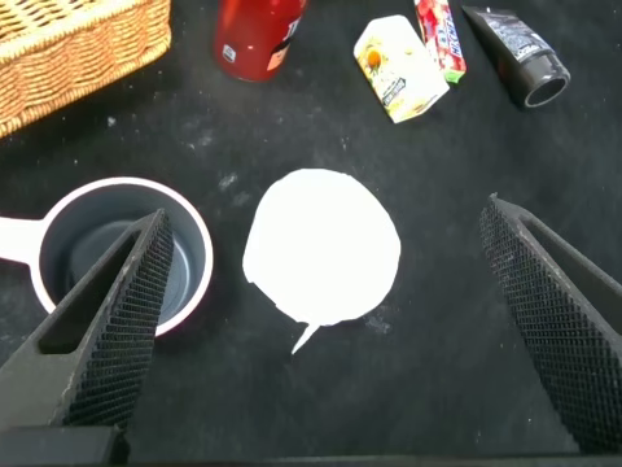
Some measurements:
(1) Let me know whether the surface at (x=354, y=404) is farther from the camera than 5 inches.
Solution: Yes
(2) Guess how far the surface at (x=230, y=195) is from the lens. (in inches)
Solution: About 11.7 inches.
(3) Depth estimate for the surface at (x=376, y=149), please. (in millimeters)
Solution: That's 360 millimeters.
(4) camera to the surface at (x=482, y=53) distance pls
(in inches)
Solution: Roughly 17.9 inches.
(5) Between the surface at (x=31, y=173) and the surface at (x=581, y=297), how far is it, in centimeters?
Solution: I get 29.0 centimeters.
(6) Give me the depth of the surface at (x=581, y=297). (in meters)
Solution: Maybe 0.085 meters.
